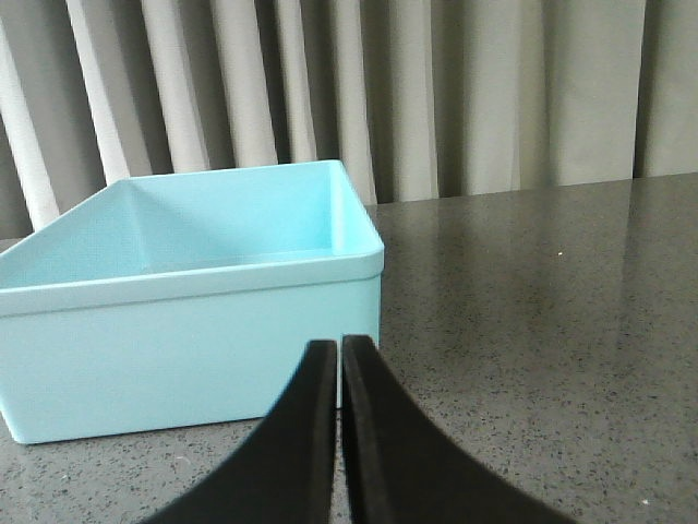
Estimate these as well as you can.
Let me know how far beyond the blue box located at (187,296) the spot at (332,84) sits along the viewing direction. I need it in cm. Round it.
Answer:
46
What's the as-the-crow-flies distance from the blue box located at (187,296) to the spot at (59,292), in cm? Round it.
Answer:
6
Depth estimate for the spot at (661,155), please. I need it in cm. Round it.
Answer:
78
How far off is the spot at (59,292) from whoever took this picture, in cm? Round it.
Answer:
28
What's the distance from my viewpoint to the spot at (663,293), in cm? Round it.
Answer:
44
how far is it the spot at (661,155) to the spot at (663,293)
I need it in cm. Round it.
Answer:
43
